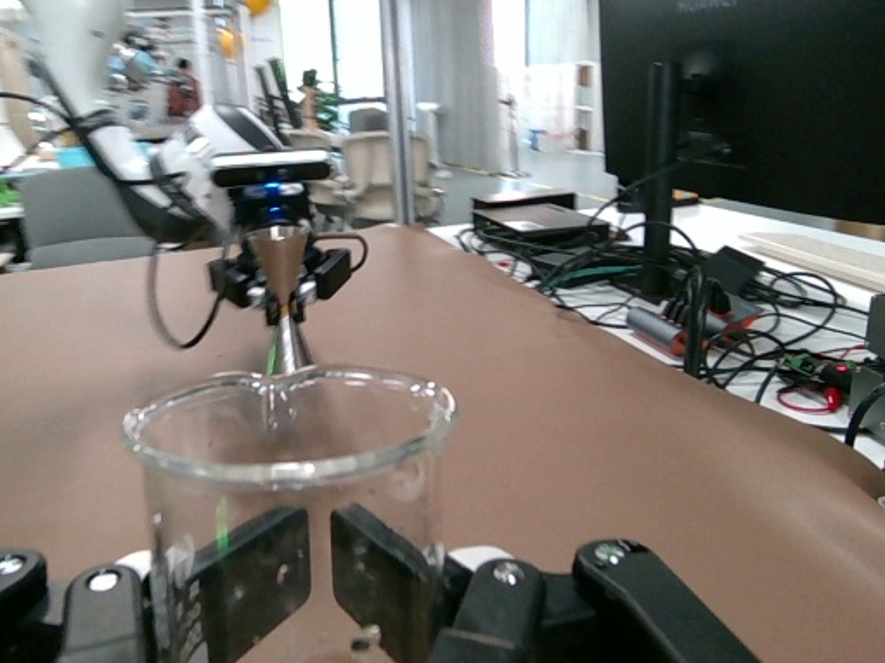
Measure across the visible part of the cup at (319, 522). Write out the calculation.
Physical size: about 4.5 cm
Edge pixels: (151, 522), (437, 522)
Size in pixels = 437 - 151 = 286 px
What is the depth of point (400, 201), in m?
1.515
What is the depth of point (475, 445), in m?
0.596
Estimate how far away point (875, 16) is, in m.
0.703
